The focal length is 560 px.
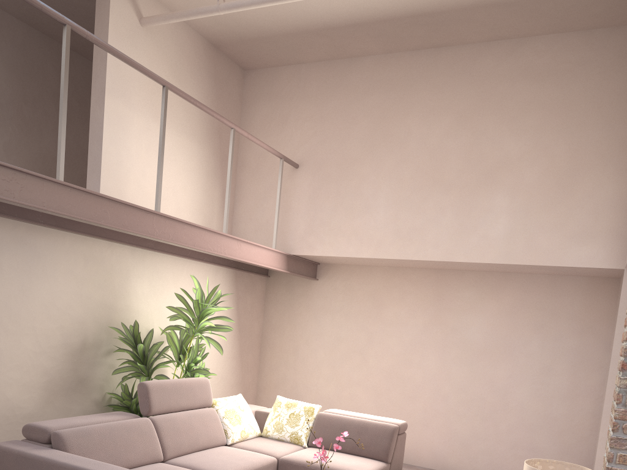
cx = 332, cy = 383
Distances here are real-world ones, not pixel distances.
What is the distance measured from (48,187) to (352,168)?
3241 millimetres

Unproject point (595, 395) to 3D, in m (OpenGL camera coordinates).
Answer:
(2.63, -0.12, -5.55)

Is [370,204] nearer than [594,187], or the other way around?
[594,187]

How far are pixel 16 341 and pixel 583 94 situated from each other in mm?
5102

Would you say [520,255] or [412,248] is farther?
[412,248]

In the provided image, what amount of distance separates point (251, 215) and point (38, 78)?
8.52ft

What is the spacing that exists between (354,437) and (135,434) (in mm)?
1881

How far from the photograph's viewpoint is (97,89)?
4684 millimetres

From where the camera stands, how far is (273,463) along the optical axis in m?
4.53

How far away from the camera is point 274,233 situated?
5.84 m

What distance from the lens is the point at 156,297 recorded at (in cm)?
537

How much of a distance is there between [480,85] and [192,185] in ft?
9.79

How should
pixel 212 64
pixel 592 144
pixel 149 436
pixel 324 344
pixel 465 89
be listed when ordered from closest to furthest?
pixel 149 436, pixel 592 144, pixel 465 89, pixel 212 64, pixel 324 344

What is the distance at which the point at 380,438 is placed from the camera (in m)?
4.84

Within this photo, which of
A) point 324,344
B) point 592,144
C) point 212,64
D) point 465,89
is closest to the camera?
point 592,144

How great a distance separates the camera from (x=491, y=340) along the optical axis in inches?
234

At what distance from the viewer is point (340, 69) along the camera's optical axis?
579cm

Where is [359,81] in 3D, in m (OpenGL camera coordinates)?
(0.28, 3.11, -5.71)

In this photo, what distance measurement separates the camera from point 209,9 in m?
4.56

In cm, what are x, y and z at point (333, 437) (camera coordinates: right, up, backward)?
(1, -49, -499)

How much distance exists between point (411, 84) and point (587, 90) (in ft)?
5.34

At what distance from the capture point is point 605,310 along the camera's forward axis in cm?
547

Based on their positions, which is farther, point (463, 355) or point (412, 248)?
point (463, 355)
